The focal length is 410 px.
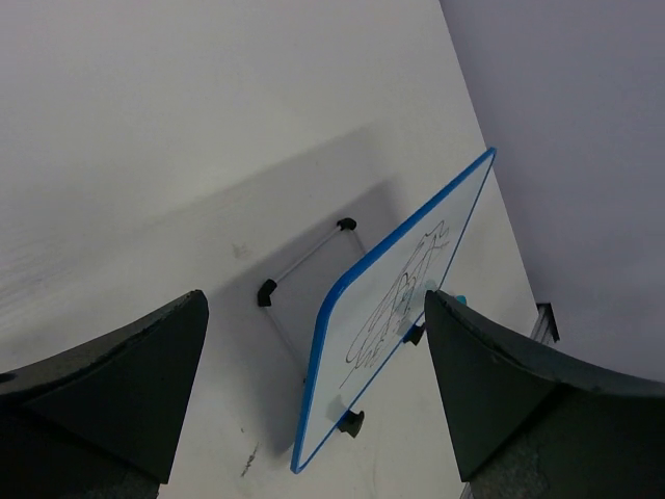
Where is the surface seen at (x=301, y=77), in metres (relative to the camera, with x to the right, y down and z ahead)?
(-0.031, -0.190, 0.439)

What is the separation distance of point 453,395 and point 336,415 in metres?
0.251

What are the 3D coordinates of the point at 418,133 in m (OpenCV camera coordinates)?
(0.130, -0.179, 0.605)

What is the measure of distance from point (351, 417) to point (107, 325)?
230mm

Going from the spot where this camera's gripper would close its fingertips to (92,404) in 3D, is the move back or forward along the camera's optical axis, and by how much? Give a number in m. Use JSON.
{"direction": "back", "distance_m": 0.070}

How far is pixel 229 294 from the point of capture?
0.336 metres

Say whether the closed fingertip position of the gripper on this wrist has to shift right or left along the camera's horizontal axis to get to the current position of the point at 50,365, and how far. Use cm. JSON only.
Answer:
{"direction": "left", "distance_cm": 5.3}

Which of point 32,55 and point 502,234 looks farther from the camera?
point 502,234

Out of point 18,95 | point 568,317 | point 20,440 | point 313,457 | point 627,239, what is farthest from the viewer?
point 568,317

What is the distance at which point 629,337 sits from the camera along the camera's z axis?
0.831 m

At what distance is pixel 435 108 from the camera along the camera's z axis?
0.660 meters

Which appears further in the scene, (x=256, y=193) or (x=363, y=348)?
(x=256, y=193)

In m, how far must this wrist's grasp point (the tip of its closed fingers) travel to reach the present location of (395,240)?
0.114

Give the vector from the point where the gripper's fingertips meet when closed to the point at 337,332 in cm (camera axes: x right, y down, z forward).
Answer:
(0.9, 2.8, 8.9)

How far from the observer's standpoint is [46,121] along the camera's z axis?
25.8cm

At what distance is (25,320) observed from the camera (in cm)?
23.6

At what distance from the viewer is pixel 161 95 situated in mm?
319

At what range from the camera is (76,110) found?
272 millimetres

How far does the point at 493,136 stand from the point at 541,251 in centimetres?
26.4

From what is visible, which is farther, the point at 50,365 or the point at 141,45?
the point at 141,45

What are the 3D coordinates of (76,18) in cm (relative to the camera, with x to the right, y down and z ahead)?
(-17.7, -16.4, 28.1)

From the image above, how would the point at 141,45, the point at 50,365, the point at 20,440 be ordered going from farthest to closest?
1. the point at 141,45
2. the point at 50,365
3. the point at 20,440

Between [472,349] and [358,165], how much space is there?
0.409 meters

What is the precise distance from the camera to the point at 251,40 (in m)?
0.395

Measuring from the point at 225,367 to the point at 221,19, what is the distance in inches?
12.23

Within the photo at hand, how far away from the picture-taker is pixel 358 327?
275 millimetres

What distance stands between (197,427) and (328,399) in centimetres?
9.9
